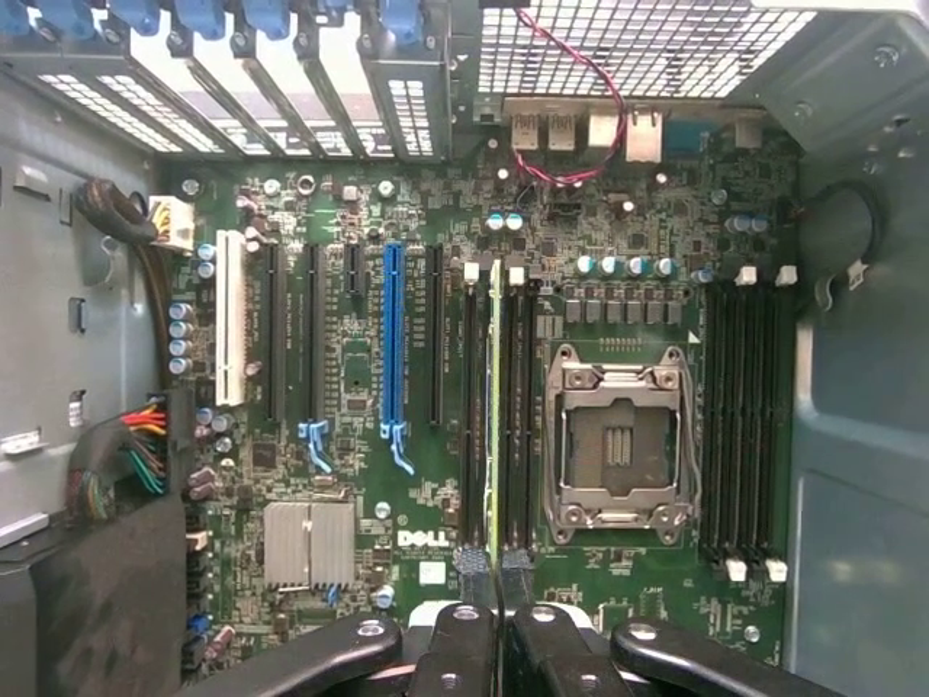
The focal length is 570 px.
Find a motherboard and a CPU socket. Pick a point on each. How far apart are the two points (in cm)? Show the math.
Motherboard: pixel (363, 420), depth: about 29.7 cm
CPU socket: pixel (614, 437), depth: about 29.6 cm
Offset across the image: about 13.0 cm
Depth offset = 29.7 - 29.6 = 0.1 cm
Straight-line distance = sqrt(offset across the image^2 + depth offset^2) = sqrt(13.0^2 + 0.1^2) = 13.0 cm
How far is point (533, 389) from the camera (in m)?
0.29
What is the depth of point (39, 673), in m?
0.18
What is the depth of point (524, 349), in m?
0.29
